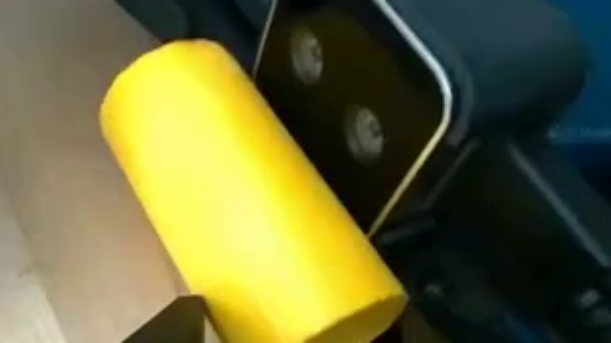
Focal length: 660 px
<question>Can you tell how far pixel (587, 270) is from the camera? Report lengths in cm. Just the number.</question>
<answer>9.7</answer>
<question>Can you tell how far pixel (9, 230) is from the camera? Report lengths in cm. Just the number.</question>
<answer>12.6</answer>
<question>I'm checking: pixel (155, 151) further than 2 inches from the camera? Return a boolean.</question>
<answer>True</answer>
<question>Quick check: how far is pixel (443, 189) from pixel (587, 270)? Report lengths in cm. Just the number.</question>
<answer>2.4</answer>
